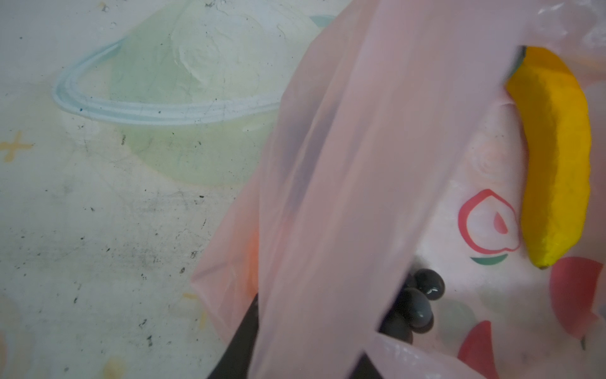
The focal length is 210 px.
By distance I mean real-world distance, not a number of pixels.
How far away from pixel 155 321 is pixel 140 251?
44 millimetres

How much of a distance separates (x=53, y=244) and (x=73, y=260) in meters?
0.019

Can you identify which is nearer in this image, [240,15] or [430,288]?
[430,288]

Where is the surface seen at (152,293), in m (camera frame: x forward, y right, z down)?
(0.142, -0.095, 0.069)

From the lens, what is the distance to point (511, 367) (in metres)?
0.139

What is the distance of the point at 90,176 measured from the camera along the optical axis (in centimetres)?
16.1

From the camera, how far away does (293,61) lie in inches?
7.82

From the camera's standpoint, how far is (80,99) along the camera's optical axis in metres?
0.178

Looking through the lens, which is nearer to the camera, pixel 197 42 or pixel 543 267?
pixel 543 267

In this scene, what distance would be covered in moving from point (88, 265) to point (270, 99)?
174 millimetres

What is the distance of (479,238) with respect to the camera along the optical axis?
16.0 centimetres

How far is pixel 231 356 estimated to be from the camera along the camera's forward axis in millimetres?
60

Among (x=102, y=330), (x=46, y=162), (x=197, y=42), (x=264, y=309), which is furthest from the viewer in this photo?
(x=197, y=42)

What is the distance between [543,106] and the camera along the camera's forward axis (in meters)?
0.165

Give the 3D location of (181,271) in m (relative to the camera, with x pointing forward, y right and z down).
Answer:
(0.146, -0.079, 0.057)

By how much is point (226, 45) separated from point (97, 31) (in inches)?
4.77

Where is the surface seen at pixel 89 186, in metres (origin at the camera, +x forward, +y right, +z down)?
(0.159, -0.154, 0.003)

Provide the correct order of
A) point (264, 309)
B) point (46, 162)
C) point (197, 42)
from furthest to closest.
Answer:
point (197, 42) > point (46, 162) > point (264, 309)

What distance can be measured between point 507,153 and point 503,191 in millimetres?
34

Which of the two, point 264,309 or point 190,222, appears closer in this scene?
point 264,309

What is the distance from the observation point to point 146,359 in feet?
0.433

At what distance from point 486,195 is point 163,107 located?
0.272 meters

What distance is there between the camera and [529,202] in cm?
16.0
